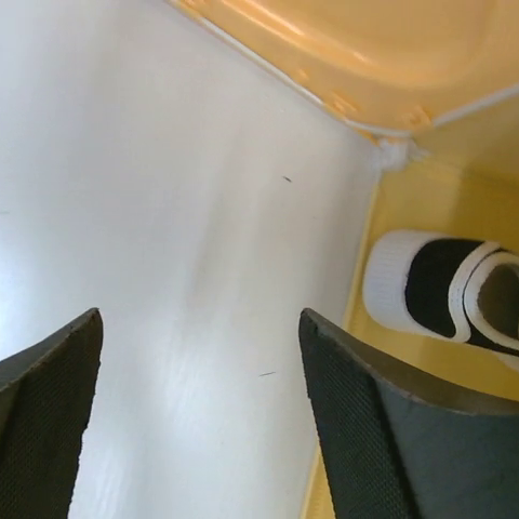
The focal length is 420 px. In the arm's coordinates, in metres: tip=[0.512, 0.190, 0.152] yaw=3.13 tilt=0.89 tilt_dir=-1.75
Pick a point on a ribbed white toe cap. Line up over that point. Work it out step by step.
Ribbed white toe cap: pixel (387, 279)
Going straight down, the gripper lands at: (157, 292)
Offset right in the image ~ 0.154 m
Offset up in the image ~ 0.009 m
Image right, in the arm's axes = (cos(yaw), sin(yaw)) = (cos(3.13), sin(3.13)) = (-1.000, 0.012)
Image up, in the arm's axes = (-sin(yaw), cos(yaw)) = (-0.012, -1.000)
Move = offset right * image right + offset up * image up = 0.154 * (-1.000, 0.012) + 0.009 * (-0.012, -1.000) = (-0.154, -0.007) m
Target = tip + move = (0.512, 0.190) + (-0.154, -0.007) = (0.358, 0.183) m
Distance to move = sqrt((-0.154)**2 + (-0.007)**2) = 0.154 m
Lined up before the move (within 0.02 m)? 0.154 >= 0.02, so no
